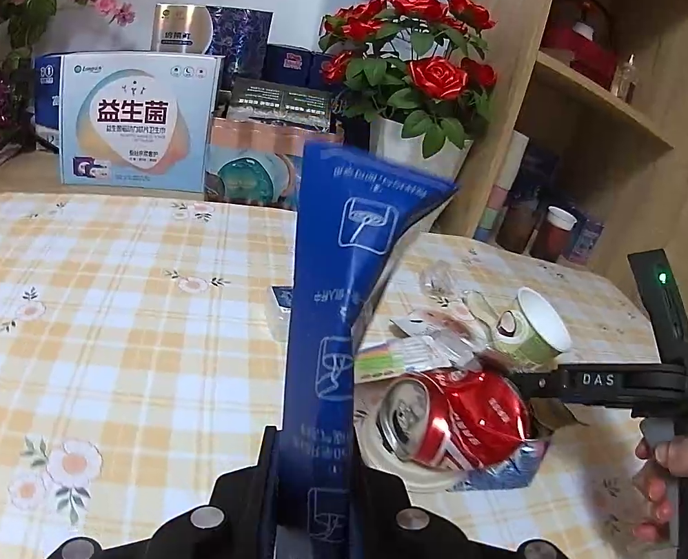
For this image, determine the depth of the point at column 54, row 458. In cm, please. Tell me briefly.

Measured from the camera, the point at column 54, row 458 is 21.1 centimeters away.

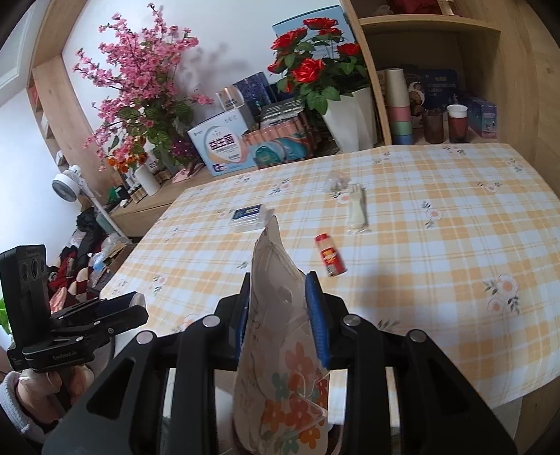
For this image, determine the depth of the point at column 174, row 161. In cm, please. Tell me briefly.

Measured from the camera, the point at column 174, row 161 is 108.9 centimeters away.

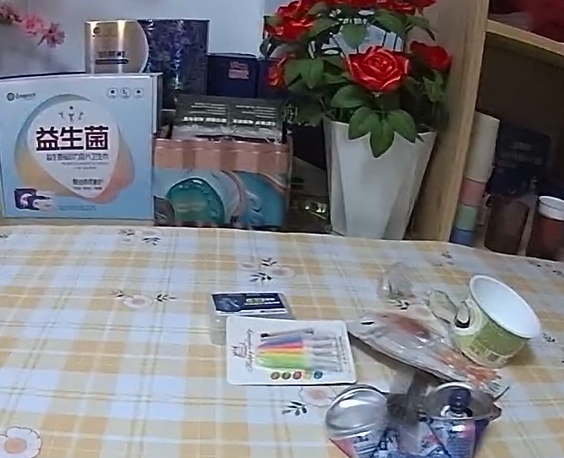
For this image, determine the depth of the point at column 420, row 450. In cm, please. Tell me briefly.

Measured from the camera, the point at column 420, row 450 is 34.2 centimeters away.

